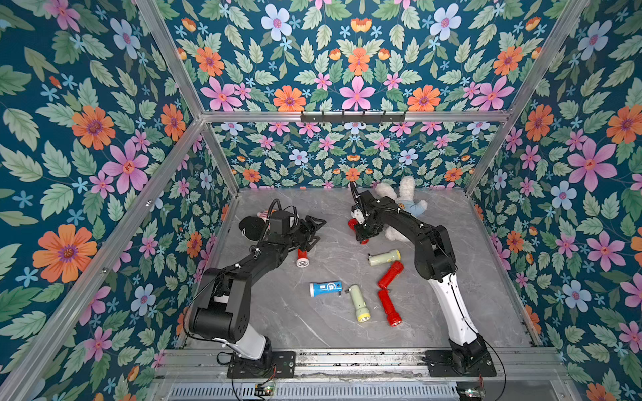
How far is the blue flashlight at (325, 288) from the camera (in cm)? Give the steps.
Real size ≈ 12.0 cm
Edge pixels: (308, 288), (342, 288)
Size in the image = 342 − 308 = 34 px
Focal length ≈ 240 px
Depth = focal length × real size / size in the image = 240 × 12.0 / 34 = 84.7 cm
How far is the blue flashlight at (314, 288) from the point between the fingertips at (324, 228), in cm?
21.5
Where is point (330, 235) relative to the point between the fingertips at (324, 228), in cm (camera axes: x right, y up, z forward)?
1.6, -4.0, 15.4
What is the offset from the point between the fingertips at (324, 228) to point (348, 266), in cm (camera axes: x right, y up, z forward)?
9.4, -15.4, 6.6
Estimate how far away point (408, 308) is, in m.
0.86
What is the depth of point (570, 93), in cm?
72.4
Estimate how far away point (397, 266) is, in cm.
92.8
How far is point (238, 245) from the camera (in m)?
1.03
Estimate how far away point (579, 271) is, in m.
0.71
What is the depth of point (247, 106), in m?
0.93
